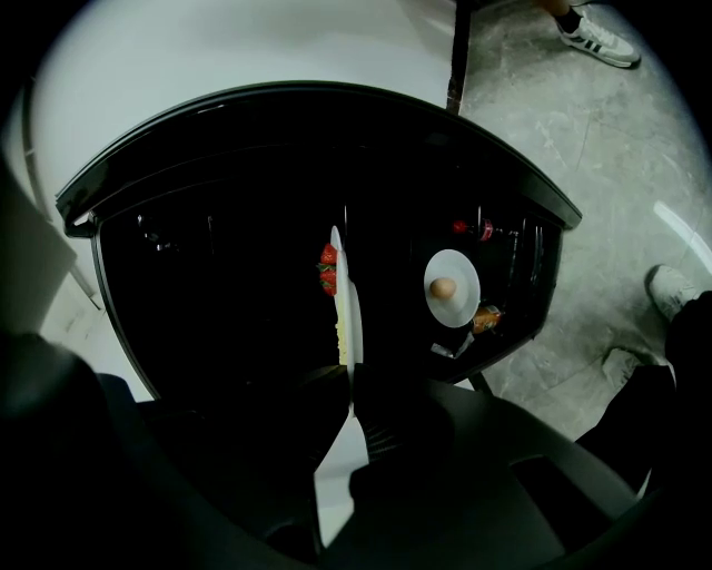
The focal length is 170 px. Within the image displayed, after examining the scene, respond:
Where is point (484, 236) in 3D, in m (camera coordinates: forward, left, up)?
(0.325, -0.299, 0.108)

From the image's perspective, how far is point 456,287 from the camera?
0.292m

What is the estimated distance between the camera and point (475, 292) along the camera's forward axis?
24.9 cm

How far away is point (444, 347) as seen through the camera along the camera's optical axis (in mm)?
331

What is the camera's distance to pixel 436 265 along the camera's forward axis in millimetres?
338

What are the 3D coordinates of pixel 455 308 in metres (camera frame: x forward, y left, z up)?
(0.294, -0.194, -0.050)

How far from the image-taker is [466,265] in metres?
0.263

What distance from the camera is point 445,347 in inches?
13.15

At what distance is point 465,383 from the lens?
2.070 feet

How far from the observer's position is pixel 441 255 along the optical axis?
32.2 cm

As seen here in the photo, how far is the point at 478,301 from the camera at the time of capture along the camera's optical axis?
24.1 cm
